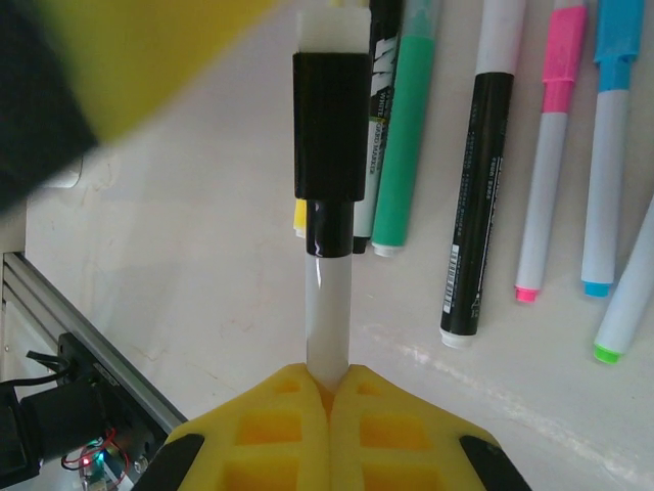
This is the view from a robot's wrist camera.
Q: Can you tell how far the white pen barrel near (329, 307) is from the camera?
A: 8.0 cm
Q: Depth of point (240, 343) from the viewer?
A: 27.5 cm
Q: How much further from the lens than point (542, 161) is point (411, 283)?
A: 4.5 cm
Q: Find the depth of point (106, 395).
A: 37.9 cm
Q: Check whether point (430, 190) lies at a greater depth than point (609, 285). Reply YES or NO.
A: YES
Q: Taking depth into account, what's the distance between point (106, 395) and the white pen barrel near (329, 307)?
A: 38.7 cm
